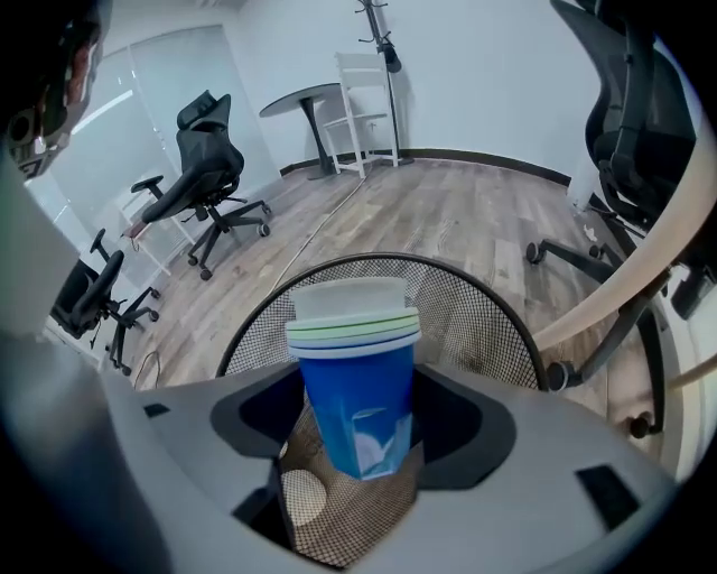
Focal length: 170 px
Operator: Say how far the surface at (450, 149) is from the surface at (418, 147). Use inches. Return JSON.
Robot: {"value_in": 11.4}
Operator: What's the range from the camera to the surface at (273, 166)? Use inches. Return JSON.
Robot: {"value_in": 77.3}
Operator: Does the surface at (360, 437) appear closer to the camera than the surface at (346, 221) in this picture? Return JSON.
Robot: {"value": true}
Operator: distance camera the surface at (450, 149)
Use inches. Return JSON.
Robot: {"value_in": 43.4}
